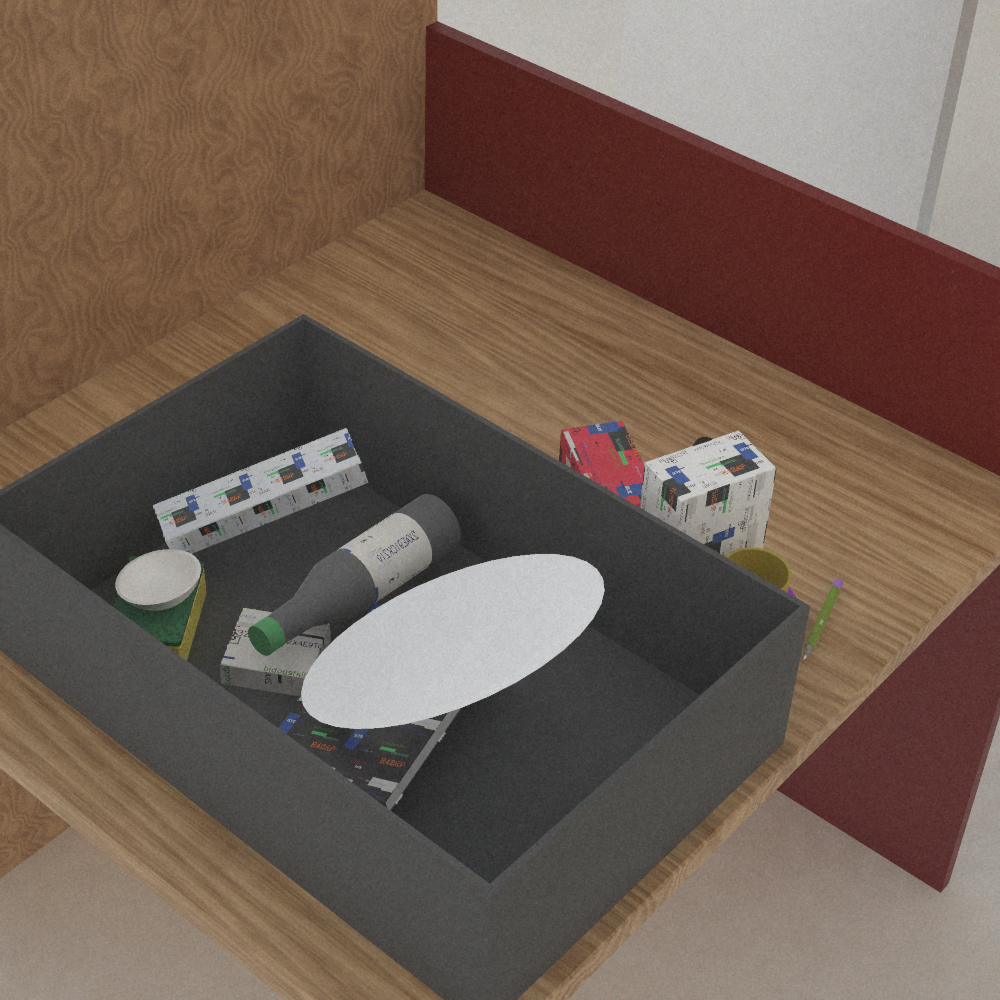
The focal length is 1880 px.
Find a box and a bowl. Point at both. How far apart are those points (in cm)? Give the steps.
Box: at (261, 493), depth ~ 173.6 cm
Bowl: at (158, 579), depth ~ 173.6 cm
Difference across the image ~ 12.4 cm
Depth difference = 173.6 - 173.6 = 0.0 cm
Straight-line distance = sqrt(difference across the image**2 + depth difference**2) = sqrt(12.4**2 + 0.0**2) = 12.4 cm
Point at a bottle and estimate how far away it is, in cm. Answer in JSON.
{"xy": [363, 571], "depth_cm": 170.3}
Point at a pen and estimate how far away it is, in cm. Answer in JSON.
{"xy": [822, 617], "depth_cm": 178.4}
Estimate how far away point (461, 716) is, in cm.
168.2
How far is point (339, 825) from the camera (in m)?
1.437
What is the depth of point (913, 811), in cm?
231.4
